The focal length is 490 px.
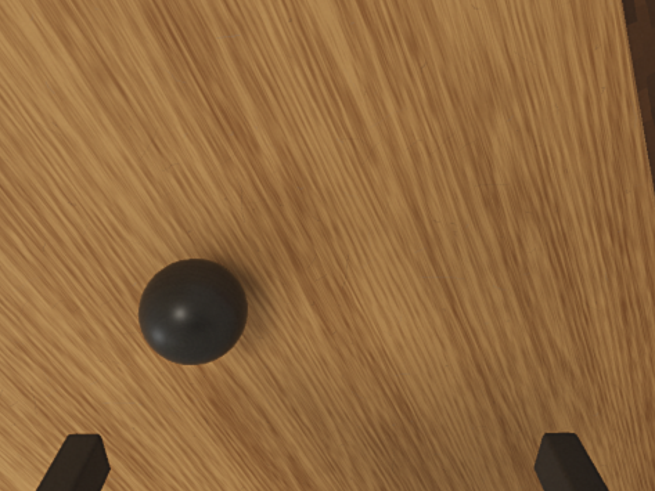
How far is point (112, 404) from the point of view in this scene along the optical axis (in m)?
0.232

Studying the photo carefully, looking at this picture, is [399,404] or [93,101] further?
[399,404]

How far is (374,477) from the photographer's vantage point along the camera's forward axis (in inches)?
10.19

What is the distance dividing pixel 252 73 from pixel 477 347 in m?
0.150

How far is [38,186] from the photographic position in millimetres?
182

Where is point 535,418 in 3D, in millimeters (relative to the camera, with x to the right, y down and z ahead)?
(102, 85, 242)

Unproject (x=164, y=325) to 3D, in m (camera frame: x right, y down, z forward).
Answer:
(-0.055, 0.027, 0.166)

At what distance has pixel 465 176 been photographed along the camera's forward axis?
18.5 centimetres

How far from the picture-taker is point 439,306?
8.31 inches

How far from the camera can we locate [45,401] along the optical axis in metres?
0.230

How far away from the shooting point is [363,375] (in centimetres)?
22.7

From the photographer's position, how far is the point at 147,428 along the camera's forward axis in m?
0.239

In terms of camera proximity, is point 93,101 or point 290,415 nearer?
point 93,101

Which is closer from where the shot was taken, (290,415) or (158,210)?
(158,210)

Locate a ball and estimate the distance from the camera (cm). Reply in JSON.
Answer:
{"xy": [193, 311], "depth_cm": 16.6}

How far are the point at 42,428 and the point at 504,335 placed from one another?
22.2cm

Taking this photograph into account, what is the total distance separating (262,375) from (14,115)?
142 millimetres
